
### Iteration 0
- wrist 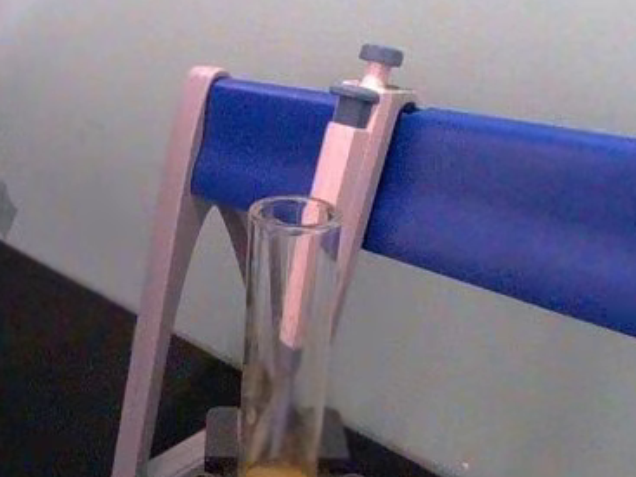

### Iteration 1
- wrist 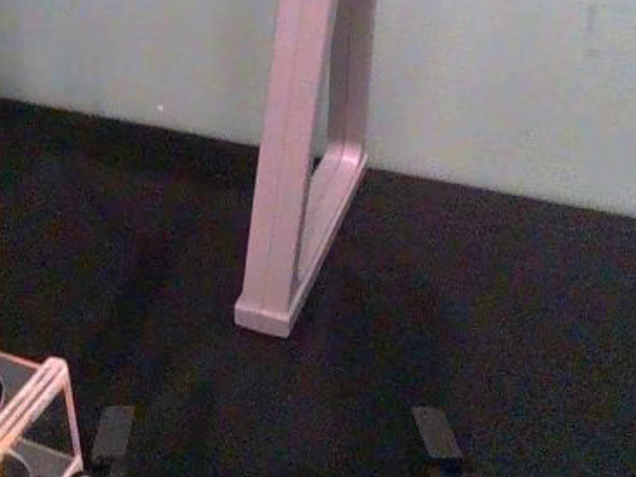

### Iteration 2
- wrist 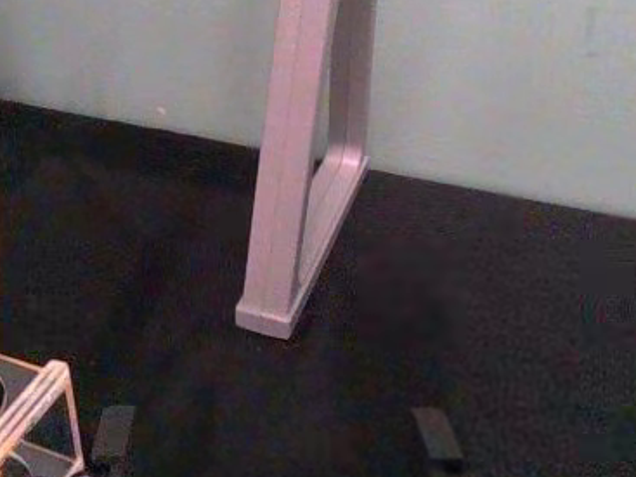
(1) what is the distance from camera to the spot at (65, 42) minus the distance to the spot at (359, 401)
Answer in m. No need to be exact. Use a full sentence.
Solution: The depth of the spot at (65, 42) exceeds that of the spot at (359, 401) by 0.18m.
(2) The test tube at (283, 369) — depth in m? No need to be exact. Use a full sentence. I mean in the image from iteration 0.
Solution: In camera coordinates, the test tube at (283, 369) has a depth of 0.13m.
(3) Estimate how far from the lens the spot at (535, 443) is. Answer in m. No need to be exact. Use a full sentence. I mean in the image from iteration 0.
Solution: The spot at (535, 443) has a depth from the camera of 0.44m.
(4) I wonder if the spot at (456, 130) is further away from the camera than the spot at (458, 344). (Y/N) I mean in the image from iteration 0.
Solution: N
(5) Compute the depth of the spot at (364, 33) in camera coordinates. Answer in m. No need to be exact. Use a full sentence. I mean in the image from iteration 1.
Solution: The spot at (364, 33) sits 0.36m from the camera.
